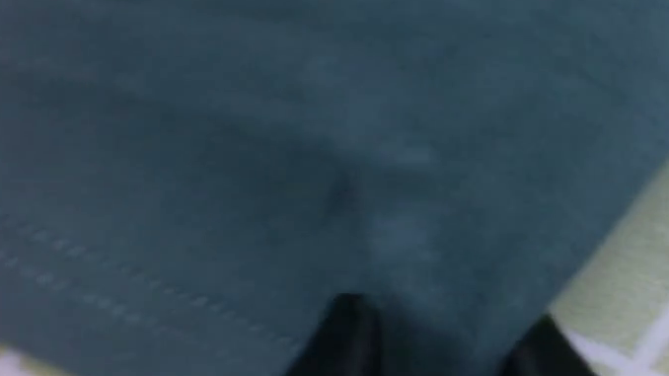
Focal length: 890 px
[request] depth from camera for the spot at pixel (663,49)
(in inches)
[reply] The depth is 3.7 inches.
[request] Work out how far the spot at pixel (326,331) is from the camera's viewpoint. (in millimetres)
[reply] Approximately 104 millimetres.
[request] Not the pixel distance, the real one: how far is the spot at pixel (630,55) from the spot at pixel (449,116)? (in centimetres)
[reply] Somewhere around 2.1 centimetres.
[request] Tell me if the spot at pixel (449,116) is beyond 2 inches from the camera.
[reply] yep
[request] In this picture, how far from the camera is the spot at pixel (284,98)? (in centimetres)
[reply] Maybe 10.5 centimetres.
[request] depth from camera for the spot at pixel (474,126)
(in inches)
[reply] I'd say 4.0 inches.
